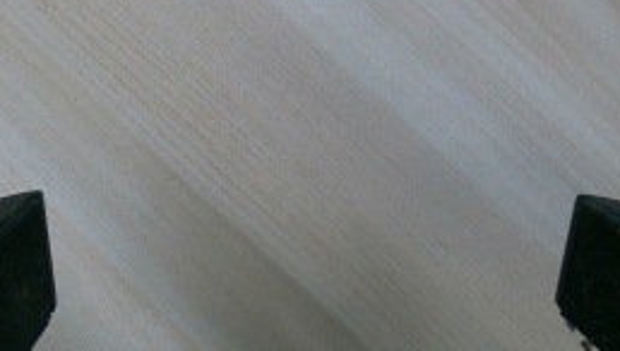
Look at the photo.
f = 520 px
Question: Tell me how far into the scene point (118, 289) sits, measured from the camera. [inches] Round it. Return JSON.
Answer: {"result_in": 5}

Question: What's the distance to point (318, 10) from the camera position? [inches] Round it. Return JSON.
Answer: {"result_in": 6}

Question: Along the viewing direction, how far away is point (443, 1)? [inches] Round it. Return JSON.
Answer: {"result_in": 6}

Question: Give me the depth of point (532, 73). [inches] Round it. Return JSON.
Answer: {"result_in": 6}

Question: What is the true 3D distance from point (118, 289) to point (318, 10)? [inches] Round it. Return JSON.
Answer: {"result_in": 4}

